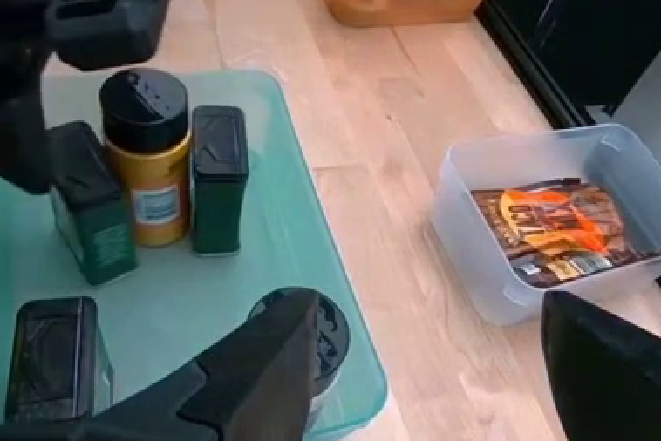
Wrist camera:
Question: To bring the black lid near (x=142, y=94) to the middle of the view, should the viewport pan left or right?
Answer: left

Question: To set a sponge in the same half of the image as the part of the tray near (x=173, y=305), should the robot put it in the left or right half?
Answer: left

